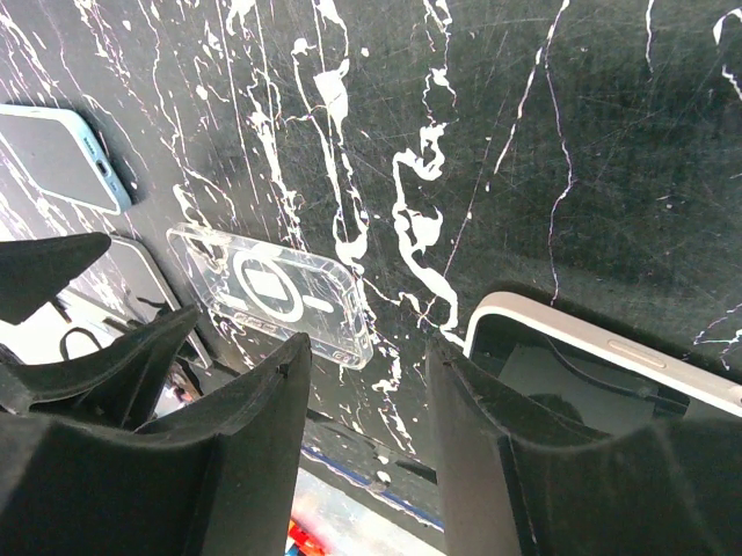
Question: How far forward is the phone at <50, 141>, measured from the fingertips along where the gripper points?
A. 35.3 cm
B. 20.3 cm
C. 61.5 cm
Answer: B

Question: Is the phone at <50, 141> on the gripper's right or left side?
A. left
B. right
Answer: A

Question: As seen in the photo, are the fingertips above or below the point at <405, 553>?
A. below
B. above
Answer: B

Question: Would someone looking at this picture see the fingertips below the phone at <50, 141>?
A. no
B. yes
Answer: B

